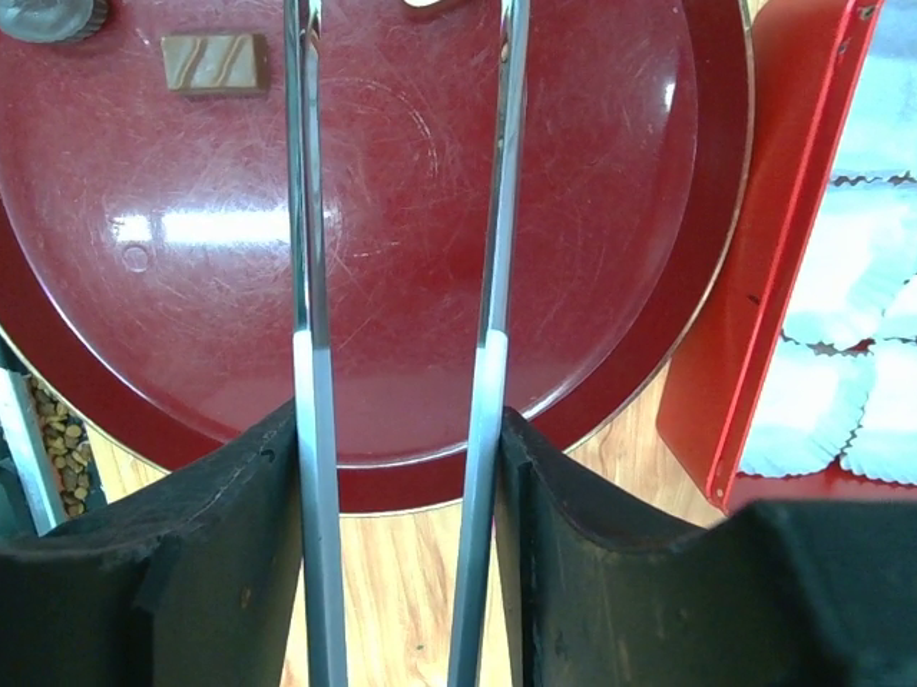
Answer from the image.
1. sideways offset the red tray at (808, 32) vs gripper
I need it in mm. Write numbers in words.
Right by one hundred thirty-three millimetres
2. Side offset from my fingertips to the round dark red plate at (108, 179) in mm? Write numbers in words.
Left by one hundred twenty-one millimetres
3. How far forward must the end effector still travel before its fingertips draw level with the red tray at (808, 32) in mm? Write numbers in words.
One hundred twenty-six millimetres
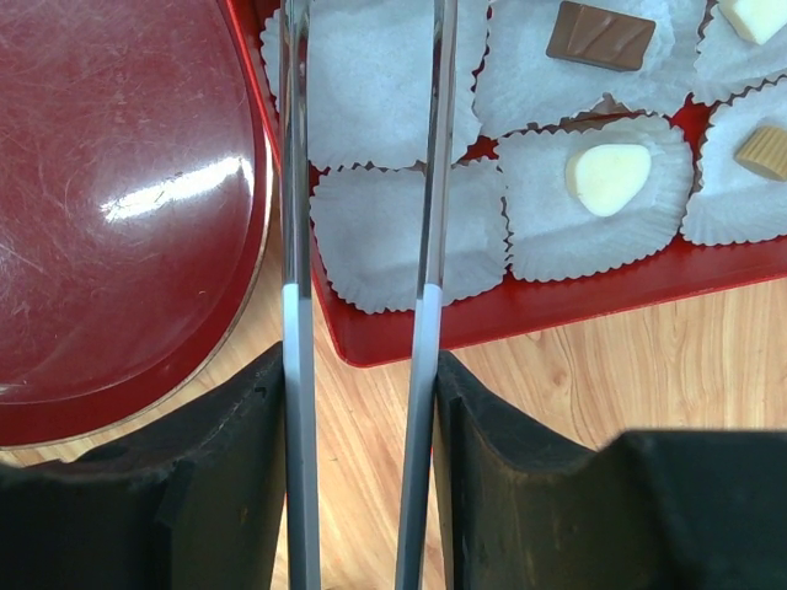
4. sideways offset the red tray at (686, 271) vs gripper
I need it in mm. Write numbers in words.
Right by one hundred thirty-six millimetres
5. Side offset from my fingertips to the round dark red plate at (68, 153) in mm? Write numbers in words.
Left by one hundred twenty-nine millimetres
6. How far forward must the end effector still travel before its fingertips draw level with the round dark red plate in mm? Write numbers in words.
One hundred six millimetres
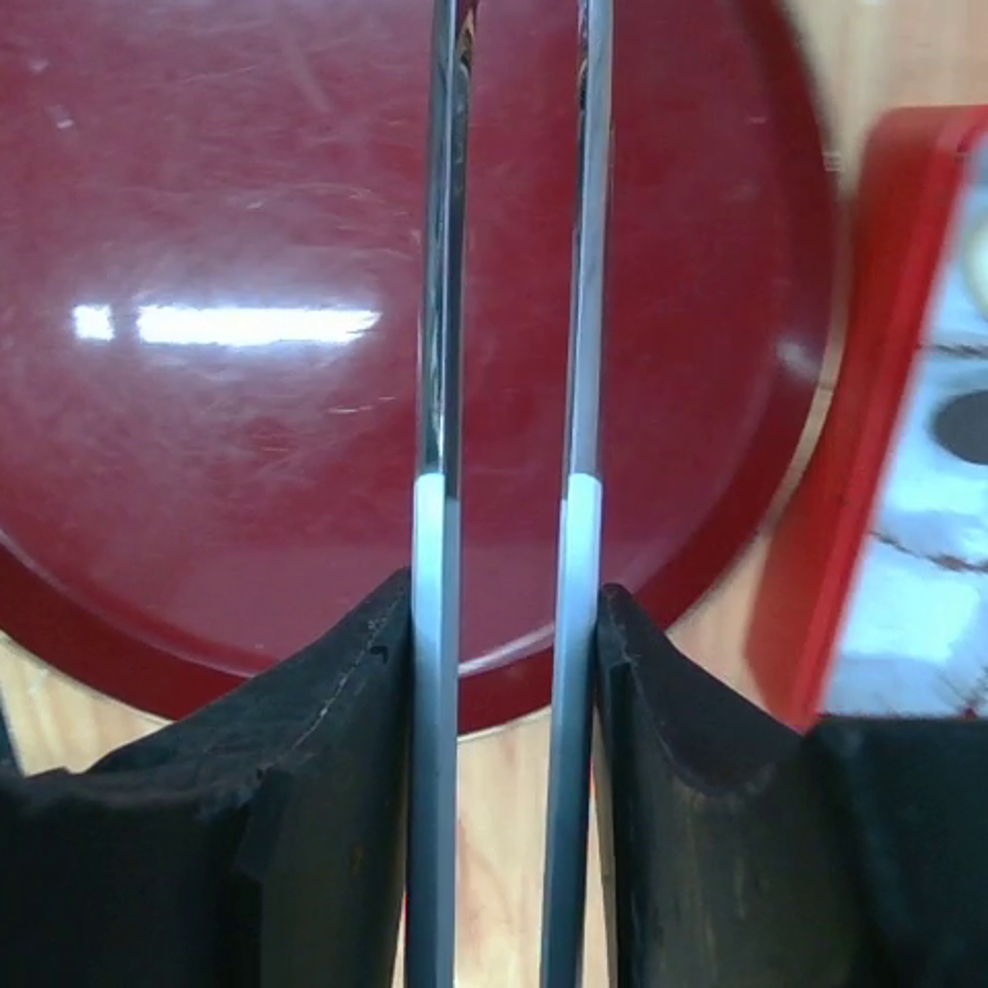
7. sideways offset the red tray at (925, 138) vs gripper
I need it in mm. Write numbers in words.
Right by one hundred one millimetres
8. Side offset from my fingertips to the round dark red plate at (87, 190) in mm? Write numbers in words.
Left by one hundred twenty-seven millimetres
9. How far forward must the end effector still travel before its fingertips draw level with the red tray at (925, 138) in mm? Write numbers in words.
One hundred twenty-seven millimetres
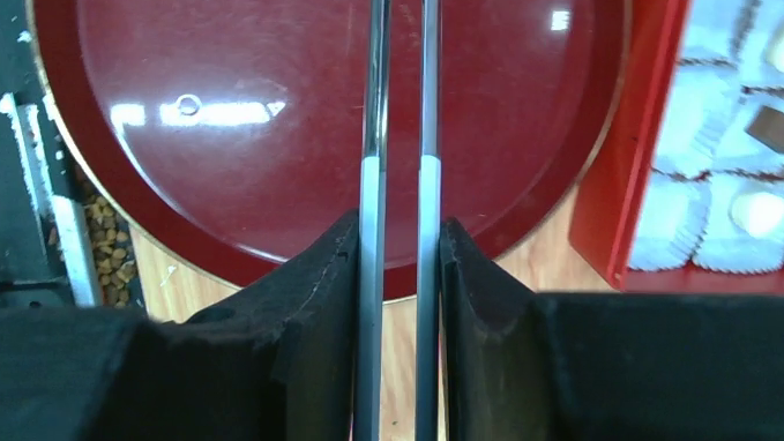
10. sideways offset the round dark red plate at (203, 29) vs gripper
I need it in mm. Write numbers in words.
Left by one hundred nine millimetres
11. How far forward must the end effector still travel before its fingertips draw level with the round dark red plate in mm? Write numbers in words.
One hundred thirty-nine millimetres
